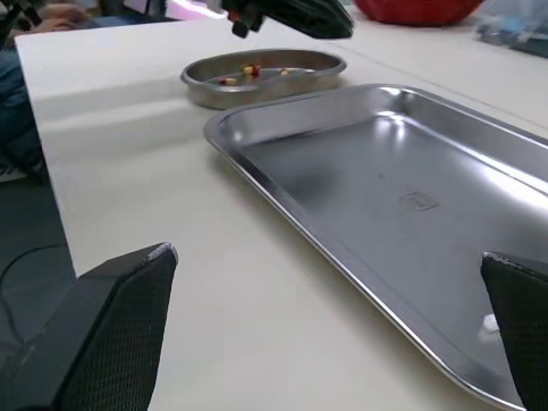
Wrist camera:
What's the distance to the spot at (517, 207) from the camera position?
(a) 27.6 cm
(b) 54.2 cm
a
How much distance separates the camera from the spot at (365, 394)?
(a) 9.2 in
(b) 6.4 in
b
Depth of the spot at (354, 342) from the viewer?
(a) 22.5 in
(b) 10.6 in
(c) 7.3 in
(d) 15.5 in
c
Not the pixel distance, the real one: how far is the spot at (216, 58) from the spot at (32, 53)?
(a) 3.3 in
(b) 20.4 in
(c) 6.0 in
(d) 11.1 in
d
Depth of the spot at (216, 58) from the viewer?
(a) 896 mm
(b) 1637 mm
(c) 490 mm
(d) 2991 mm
c
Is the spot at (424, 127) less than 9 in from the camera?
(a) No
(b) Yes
a
